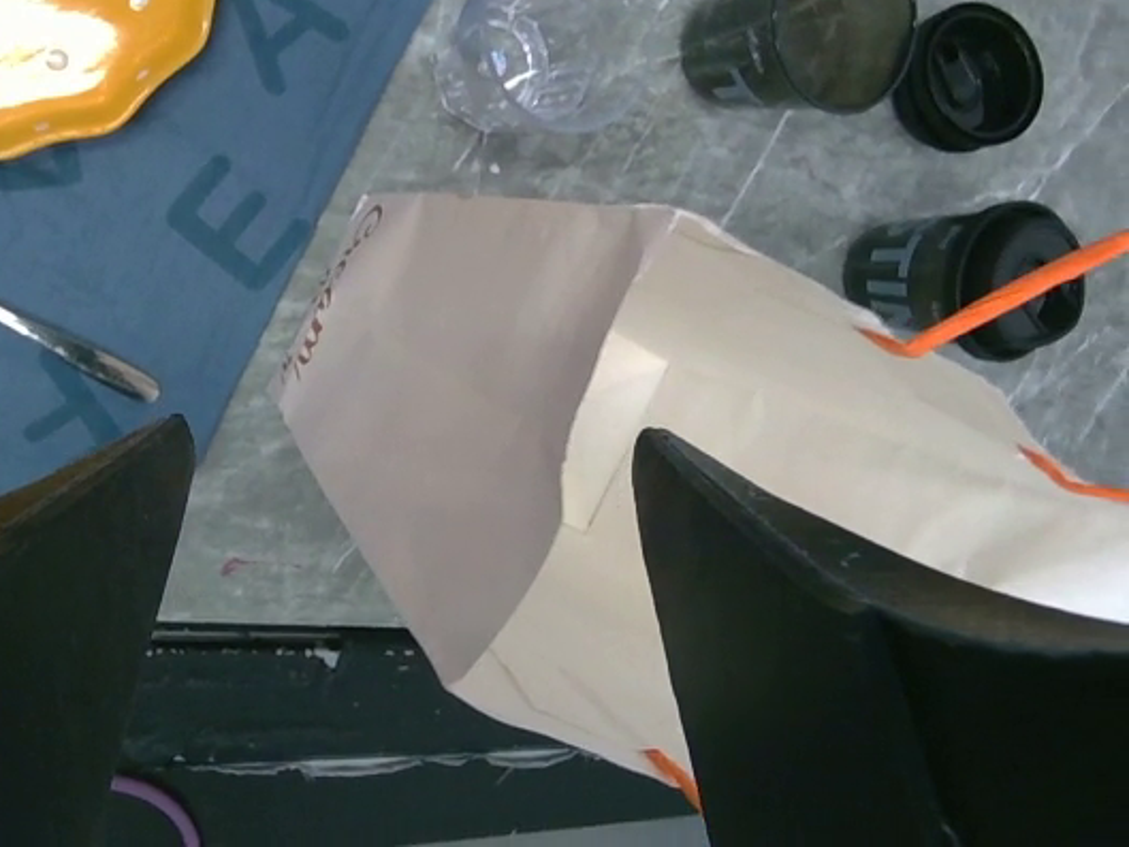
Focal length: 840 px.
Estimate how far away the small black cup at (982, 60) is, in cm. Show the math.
Physical span ≈ 8.9 cm
Endpoints: (946, 150), (1002, 11)
Apparent span = √((1002 − 946)² + (150 − 11)²) = 150 px
Distance = focal length × physical span / apparent span = 840 × 8.9 / 150 = 49.8 cm
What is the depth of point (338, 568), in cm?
44.3
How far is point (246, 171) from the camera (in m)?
0.396
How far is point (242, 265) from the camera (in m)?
0.401
